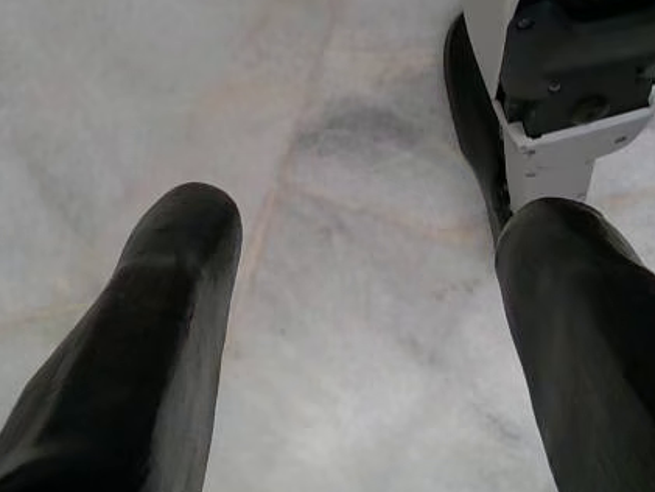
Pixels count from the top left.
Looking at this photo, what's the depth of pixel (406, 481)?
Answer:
53.8 centimetres
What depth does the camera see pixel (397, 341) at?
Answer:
51.2 centimetres
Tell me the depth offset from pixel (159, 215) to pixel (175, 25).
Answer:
37.2 centimetres
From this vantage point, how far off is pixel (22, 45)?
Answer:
48.4 centimetres
